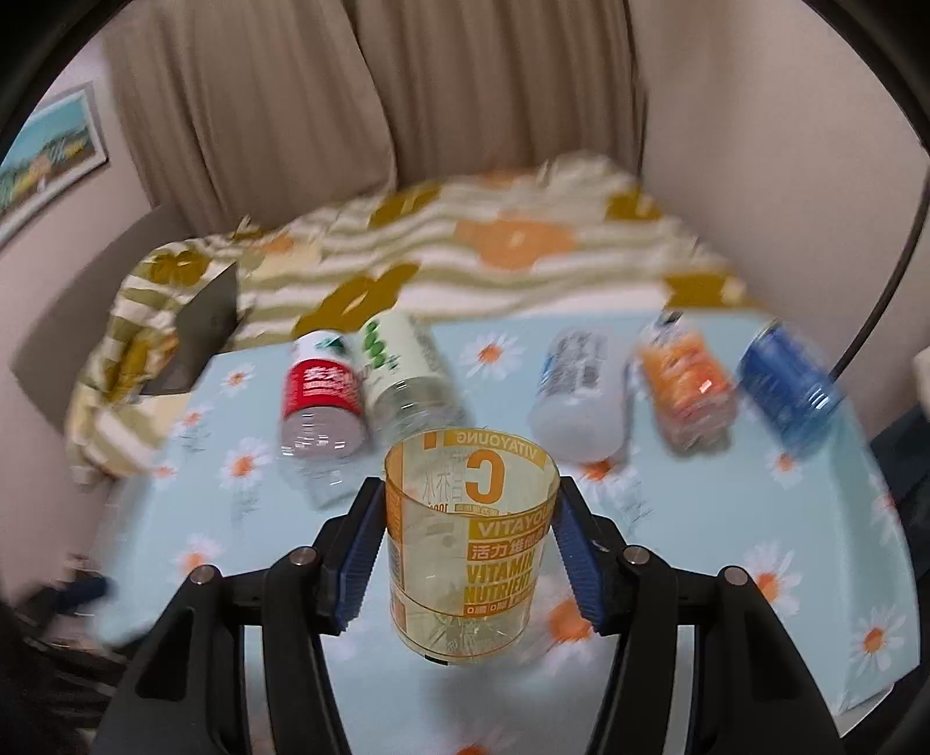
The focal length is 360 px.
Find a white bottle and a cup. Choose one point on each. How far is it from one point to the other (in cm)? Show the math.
White bottle: pixel (579, 412), depth ~ 20.3 cm
Cup: pixel (463, 557), depth ~ 9.5 cm
Offset across the image ~ 7.7 cm
Depth offset = 20.3 - 9.5 = 10.8 cm
Distance = sqrt(offset across the image**2 + depth offset**2) = sqrt(7.7**2 + 10.8**2) = 13.3 cm
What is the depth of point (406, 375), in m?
0.226
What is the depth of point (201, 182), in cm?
106.8
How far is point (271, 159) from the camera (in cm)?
110.5
